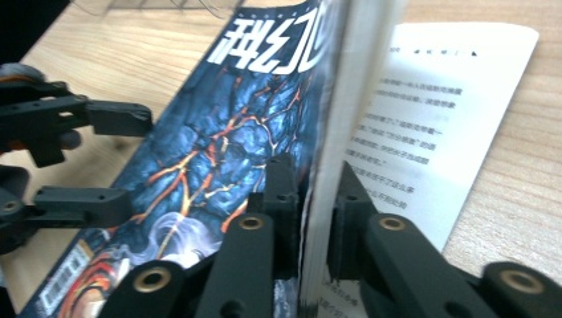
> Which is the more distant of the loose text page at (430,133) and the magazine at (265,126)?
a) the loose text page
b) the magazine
b) the magazine
